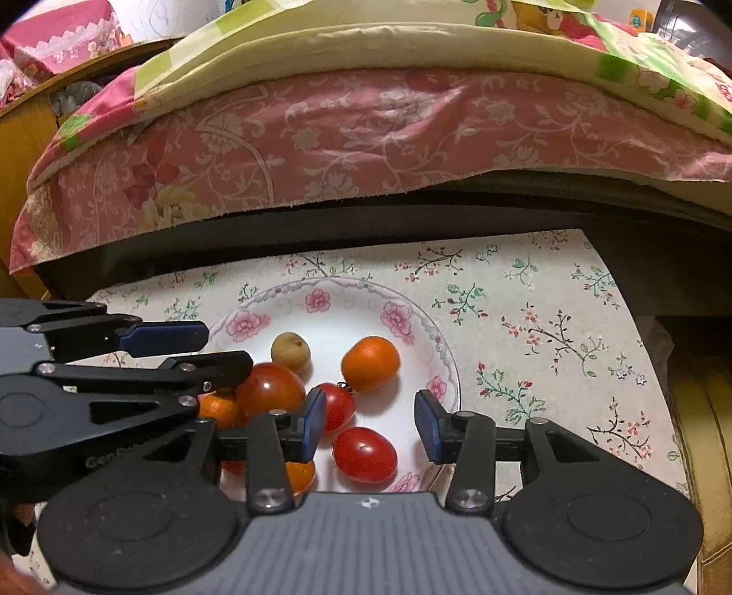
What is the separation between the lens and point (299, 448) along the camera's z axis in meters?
0.096

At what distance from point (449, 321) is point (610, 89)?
265 millimetres

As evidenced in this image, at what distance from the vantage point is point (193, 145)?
258 mm

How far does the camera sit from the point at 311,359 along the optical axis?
0.777ft

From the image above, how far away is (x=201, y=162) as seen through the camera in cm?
26.7

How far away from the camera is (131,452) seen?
6.1 centimetres

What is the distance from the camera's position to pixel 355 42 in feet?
0.680

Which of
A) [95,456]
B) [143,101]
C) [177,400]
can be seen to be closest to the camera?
[95,456]

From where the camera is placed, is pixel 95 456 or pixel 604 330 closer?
pixel 95 456

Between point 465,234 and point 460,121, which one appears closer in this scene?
point 460,121

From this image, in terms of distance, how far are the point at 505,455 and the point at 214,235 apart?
0.322 metres

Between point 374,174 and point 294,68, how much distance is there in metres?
0.122

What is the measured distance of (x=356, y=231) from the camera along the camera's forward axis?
303 millimetres

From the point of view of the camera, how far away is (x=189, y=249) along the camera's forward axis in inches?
12.81

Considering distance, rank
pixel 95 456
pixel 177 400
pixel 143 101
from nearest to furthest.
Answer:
pixel 95 456 → pixel 177 400 → pixel 143 101

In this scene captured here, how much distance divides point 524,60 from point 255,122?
9.15 inches

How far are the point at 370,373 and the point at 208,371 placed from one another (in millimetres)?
91

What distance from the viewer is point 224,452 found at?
8.5 centimetres

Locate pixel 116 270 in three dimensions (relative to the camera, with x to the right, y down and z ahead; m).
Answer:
(-0.325, -0.061, 0.346)

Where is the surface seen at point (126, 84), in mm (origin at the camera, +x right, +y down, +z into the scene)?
(-261, -251, 228)

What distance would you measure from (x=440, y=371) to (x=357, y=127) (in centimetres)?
19.5

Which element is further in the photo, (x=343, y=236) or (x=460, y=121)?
(x=343, y=236)

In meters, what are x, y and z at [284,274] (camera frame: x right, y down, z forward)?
(-0.079, -0.040, 0.309)
